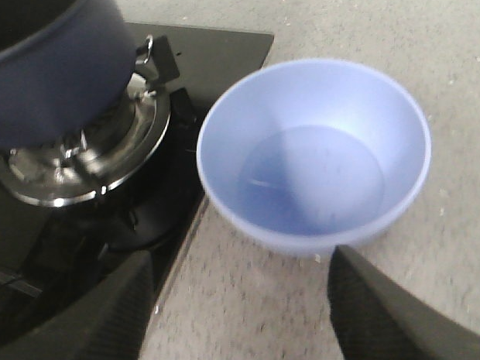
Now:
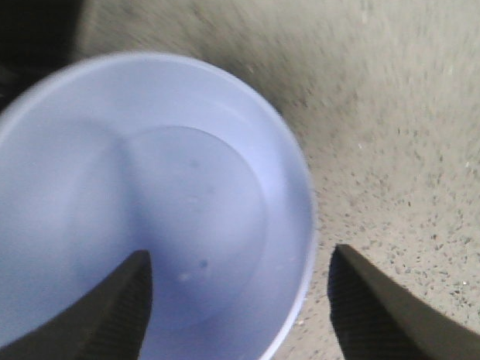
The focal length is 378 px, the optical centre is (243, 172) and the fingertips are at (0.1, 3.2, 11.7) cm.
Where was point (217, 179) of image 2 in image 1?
[344, 162]
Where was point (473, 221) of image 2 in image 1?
out of view
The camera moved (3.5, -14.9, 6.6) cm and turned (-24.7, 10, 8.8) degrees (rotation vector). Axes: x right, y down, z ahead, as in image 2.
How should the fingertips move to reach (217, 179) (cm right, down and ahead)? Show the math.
Same point in image 1: (344, 162)
Lens distortion: small
With the camera's turn undone = (344, 162) rotated by (24.7, -10, -8.8) degrees = (266, -23)
Parallax in y = -23 - 179 = -202 px
Pixels from centre = -23 - 172 = -195 px
Depth = (focal length × move down - pixels from centre × move ahead) / parallax = (378 × (-14.9) - (-195) × 6.6) / (-202) = (-5632.2 - (-1287)) / (-202) = -4345.2 / (-202) = 21.5 cm
Right of the camera = (x - centre x) × depth / focal length = (217 - 243) × 21.5 / 378 = -1.5 cm
Down from the camera = (y - centre y) × depth / focal length = (179 - 172) × 21.5 / 378 = 0.4 cm
From the fingertips = (right, down, depth) - fingertips = (-1.5, 0.4, 21.5) - (0.1, 3.2, 11.7) = (-1.6, -2.8, 9.8) cm
If I closed now, would that point be between the fingertips? no
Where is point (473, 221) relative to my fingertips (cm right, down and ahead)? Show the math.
Same point in image 1: out of view, so can't triangulate
Depth ≈ 21.7 cm
Right of the camera ≈ 13.0 cm
Down from the camera ≈ 2.8 cm
From the fingertips = (right, down, depth) - fingertips = (13.0, 2.8, 21.7) - (0.1, 3.2, 11.7) = (12.9, -0.4, 10.0) cm
If I closed now, would that point be between the fingertips? no
